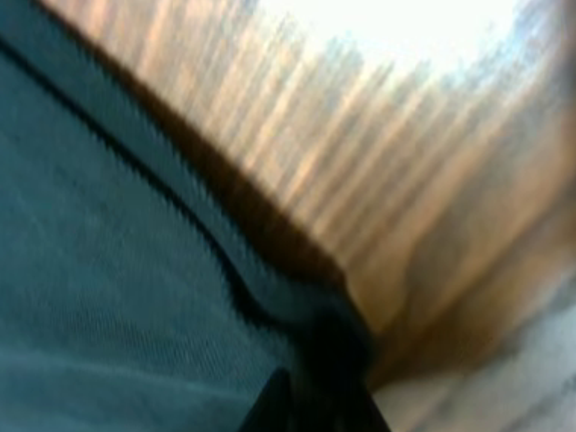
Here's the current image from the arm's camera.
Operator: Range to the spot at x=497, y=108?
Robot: 60 millimetres
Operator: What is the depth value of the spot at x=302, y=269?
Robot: 85 millimetres
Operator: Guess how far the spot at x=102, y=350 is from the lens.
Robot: 117 millimetres
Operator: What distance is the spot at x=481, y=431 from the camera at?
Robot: 87 millimetres
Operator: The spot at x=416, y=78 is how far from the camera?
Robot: 63 millimetres
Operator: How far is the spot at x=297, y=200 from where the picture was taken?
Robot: 79 millimetres
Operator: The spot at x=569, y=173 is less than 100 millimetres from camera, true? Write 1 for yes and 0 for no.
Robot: 1
